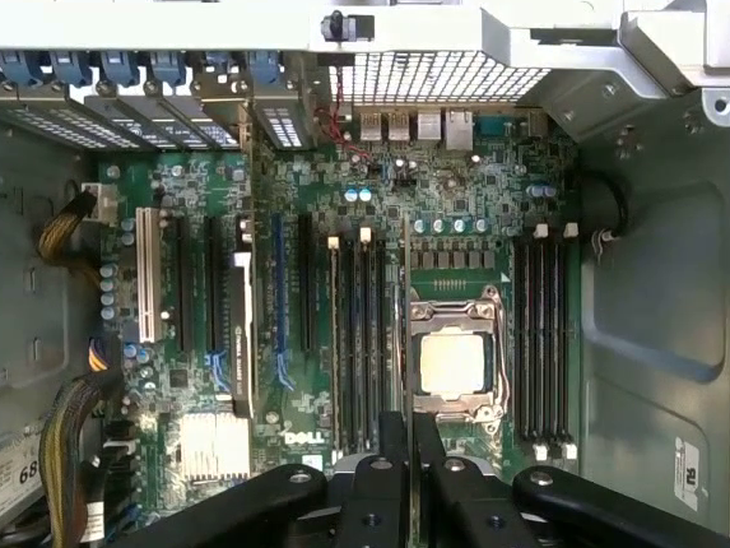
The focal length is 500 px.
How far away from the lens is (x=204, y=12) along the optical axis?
18.1 centimetres

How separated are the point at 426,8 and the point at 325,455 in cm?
27.5

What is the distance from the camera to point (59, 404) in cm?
25.2

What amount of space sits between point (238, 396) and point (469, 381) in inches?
6.04

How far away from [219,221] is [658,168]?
257 mm

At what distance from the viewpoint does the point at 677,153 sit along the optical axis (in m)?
0.23

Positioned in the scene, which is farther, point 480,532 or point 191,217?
point 191,217

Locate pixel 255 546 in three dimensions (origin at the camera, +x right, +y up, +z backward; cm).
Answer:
(-2.0, -4.9, -8.9)

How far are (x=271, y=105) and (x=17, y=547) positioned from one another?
27.8 cm

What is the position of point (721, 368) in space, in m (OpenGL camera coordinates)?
(0.148, -0.039, -0.205)

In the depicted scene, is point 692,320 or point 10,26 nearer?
point 10,26

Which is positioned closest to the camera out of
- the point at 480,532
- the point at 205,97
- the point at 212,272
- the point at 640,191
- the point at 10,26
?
the point at 480,532

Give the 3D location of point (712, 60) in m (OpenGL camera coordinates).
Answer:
(0.135, 0.083, -0.191)

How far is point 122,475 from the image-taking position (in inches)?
12.82

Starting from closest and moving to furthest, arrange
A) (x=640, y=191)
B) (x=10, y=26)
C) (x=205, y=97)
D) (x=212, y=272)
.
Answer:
(x=10, y=26), (x=205, y=97), (x=640, y=191), (x=212, y=272)

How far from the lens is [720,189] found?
20.2 cm

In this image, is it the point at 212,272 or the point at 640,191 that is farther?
the point at 212,272

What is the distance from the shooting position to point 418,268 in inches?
13.22

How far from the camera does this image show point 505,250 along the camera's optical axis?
0.34 metres

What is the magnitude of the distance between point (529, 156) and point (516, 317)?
0.363 feet

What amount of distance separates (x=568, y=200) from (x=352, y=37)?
0.710 feet

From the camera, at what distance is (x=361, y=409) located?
33.6cm

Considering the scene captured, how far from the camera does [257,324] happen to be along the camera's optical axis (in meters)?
0.27
